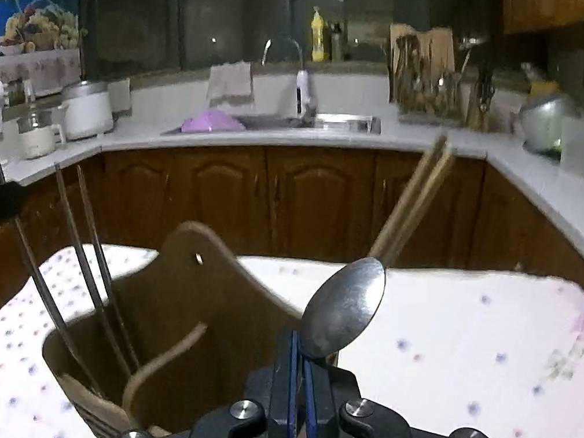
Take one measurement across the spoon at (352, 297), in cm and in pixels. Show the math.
Physical size: about 3.7 cm
Edges: (301, 349), (383, 267)
Size in pixels = sqrt((383 - 301)^2 + (349 - 267)^2) = 116 px
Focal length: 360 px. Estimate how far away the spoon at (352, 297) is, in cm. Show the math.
Depth = focal length * physical size / size in pixels = 360 * 3.7 / 116 = 11.5 cm
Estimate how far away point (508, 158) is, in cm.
87.7
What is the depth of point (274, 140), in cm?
110.8
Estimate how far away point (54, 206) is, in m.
1.07
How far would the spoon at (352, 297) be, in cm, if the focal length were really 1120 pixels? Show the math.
Depth = focal length * physical size / size in pixels = 1120 * 3.7 / 116 = 35.7 cm
